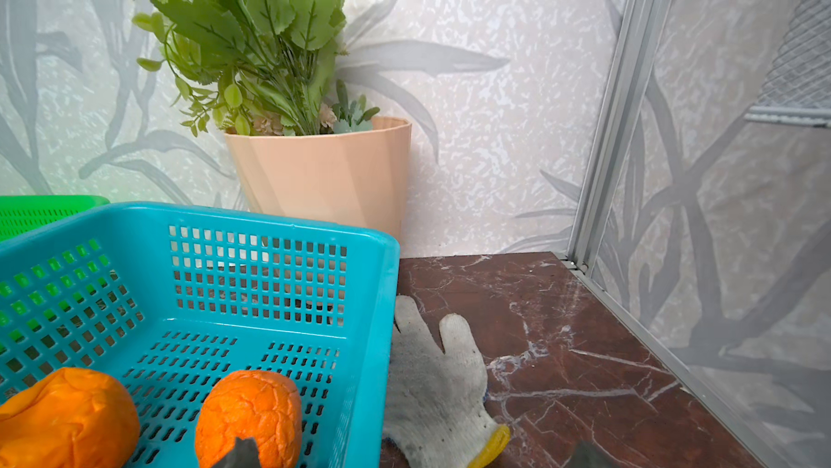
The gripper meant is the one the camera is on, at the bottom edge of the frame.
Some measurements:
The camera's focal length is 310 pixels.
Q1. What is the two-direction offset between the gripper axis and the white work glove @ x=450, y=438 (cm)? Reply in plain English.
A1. Move 2.7cm right and 11.2cm down.

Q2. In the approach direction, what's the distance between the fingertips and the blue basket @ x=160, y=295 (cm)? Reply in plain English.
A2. I'd say 18.9cm.

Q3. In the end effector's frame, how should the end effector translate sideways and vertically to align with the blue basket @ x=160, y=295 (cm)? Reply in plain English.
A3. Move 23.8cm left and 5.7cm down.

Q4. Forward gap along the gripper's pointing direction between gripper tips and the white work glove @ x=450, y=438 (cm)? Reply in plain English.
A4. About 9.1cm along the axis.

